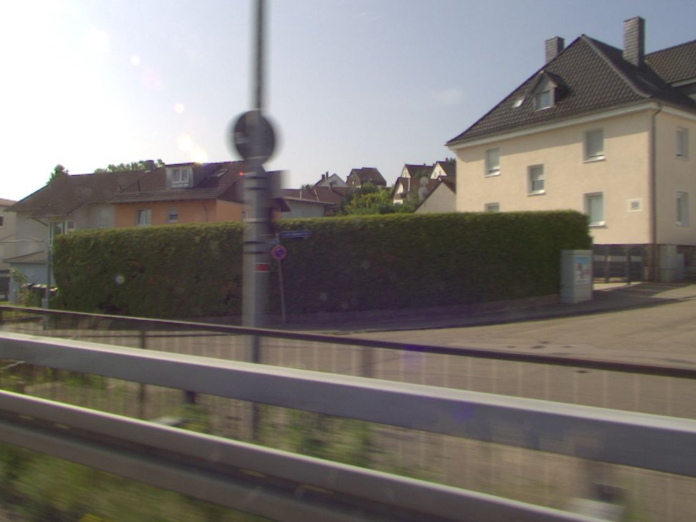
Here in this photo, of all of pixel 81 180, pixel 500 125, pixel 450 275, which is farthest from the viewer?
pixel 81 180

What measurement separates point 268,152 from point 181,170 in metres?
36.9

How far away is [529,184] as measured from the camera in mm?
29578

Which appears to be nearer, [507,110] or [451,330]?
[451,330]

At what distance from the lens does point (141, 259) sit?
795 inches

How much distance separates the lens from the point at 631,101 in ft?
83.1

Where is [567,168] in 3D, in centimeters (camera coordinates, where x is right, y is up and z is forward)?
(987, 405, 2778)

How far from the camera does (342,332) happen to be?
17.3 m

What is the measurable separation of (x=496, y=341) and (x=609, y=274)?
11557mm

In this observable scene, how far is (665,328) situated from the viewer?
14139 mm

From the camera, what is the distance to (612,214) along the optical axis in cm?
2613

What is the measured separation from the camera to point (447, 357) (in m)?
11.9

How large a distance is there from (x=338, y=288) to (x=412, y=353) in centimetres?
658

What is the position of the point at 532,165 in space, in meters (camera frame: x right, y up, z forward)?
(8.80, 4.41, 29.31)

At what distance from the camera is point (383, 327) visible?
1778 cm

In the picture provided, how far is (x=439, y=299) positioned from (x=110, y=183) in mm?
33334

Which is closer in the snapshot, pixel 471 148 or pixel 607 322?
pixel 607 322

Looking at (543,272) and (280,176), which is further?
(543,272)

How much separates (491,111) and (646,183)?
389 inches

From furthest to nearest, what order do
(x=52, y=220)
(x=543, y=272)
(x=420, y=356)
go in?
(x=52, y=220), (x=543, y=272), (x=420, y=356)

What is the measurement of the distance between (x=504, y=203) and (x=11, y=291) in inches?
1026

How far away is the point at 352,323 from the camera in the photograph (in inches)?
736

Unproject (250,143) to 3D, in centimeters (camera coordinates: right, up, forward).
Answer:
(-76, 87, 455)
